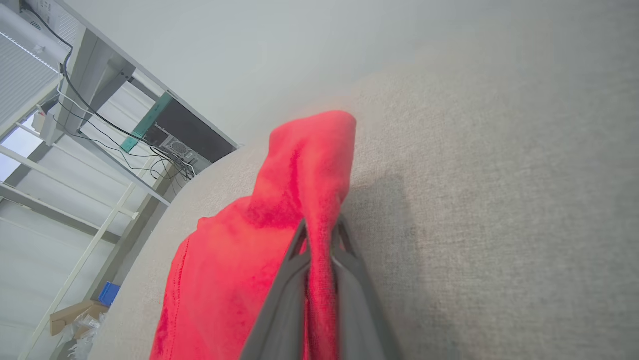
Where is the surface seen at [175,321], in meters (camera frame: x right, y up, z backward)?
(-0.112, -0.094, -0.189)

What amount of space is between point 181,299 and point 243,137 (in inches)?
28.19

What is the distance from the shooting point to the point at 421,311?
0.381 ft

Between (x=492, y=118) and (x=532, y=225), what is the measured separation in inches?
3.01

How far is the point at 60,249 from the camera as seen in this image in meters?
1.681

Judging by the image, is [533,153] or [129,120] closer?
[533,153]

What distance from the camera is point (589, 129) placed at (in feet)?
0.364

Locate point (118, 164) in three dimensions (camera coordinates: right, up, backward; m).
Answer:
(-1.097, 0.199, -1.318)

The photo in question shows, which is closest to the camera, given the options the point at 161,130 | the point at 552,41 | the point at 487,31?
the point at 552,41

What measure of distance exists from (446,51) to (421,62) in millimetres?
24

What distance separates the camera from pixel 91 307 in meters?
1.469

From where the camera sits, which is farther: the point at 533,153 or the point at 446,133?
the point at 446,133

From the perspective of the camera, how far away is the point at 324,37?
518 millimetres

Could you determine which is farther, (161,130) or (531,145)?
(161,130)

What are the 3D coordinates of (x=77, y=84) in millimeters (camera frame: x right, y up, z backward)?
(-842, 403, -818)

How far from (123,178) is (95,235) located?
1.570 feet

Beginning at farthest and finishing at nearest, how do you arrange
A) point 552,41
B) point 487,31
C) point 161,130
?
point 161,130
point 487,31
point 552,41

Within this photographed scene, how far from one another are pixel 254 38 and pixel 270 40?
0.039 meters

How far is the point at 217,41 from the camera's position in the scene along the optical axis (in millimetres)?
575

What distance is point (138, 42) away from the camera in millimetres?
619

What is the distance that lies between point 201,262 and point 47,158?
238.5 centimetres

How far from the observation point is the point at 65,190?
5.684 feet

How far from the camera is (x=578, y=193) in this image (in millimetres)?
101
